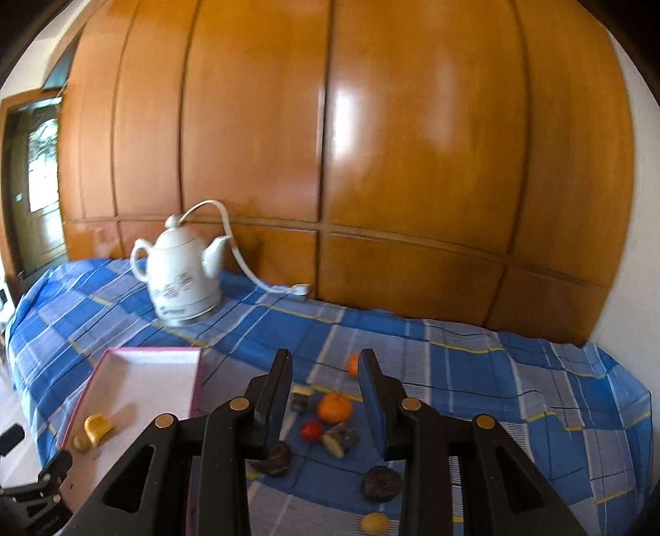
Q: Say whether the small red fruit near (310,430) is located less than 0.36 meters from the camera that shot this. True or false?
A: True
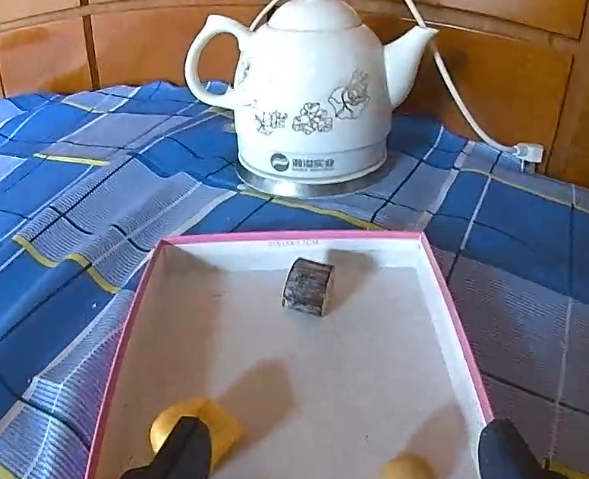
Q: Say whether the white electric kettle near (317,89) is located less than 0.9 meters from the camera that shot this. True or false?
A: True
